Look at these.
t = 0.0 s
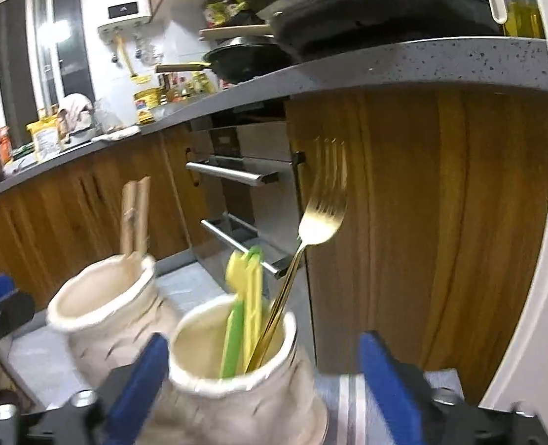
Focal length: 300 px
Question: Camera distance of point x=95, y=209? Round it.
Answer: Somewhere near 1.28 m.

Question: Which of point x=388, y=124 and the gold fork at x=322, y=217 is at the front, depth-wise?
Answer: The gold fork at x=322, y=217 is the nearer one.

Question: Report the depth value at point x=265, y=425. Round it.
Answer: Around 0.14 m.

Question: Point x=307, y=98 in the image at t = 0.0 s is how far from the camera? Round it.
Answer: I'd estimate 0.44 m.

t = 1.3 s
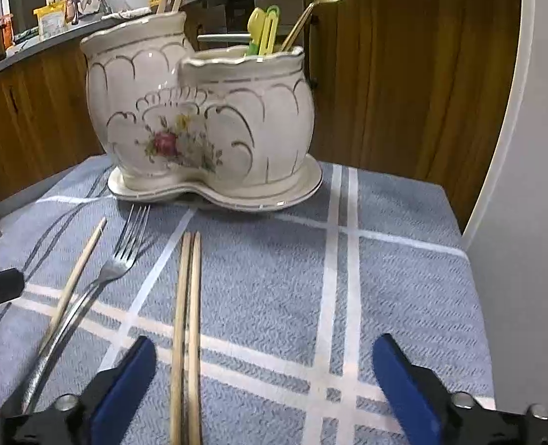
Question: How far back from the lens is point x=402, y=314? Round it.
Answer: Approximately 0.16 m.

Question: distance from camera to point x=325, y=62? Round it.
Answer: Looks like 0.49 m.

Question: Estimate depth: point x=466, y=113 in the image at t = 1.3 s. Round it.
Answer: Depth: 0.30 m.

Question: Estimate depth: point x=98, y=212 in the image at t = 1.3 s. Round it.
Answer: Approximately 0.24 m.

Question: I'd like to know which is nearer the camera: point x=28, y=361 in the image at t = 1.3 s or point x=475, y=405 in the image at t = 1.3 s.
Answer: Point x=475, y=405 in the image at t = 1.3 s is nearer.

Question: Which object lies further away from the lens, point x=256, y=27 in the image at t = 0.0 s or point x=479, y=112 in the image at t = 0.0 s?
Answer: Point x=256, y=27 in the image at t = 0.0 s, by depth.

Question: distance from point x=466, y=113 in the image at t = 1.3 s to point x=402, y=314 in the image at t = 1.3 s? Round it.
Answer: I'd say 0.29 m.

